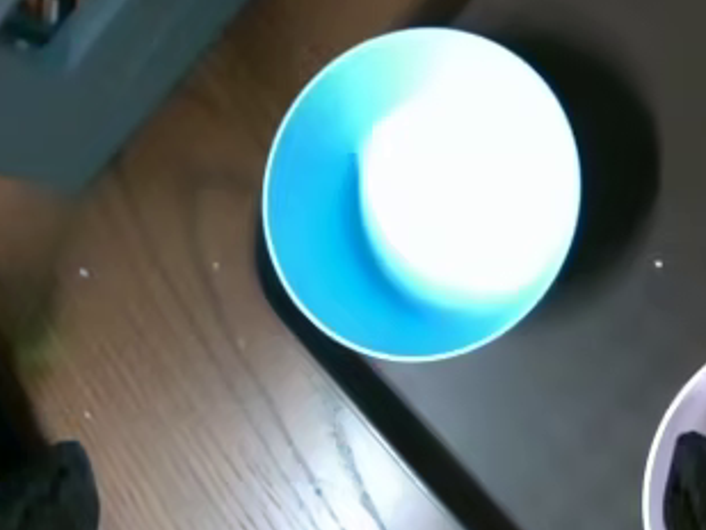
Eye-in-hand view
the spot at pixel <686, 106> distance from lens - 270 millimeters
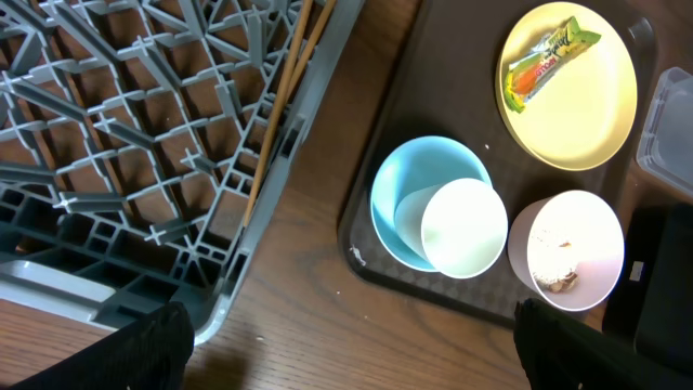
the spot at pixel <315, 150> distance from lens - 335 millimeters
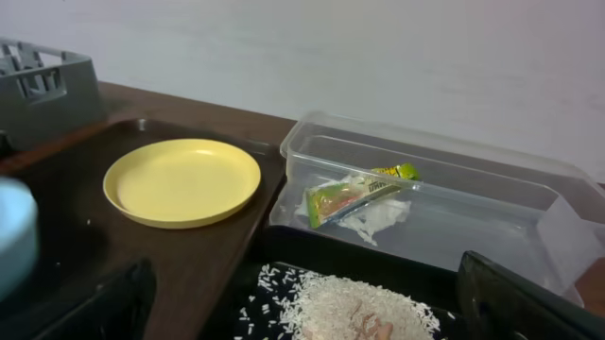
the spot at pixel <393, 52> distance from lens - 520 millimeters
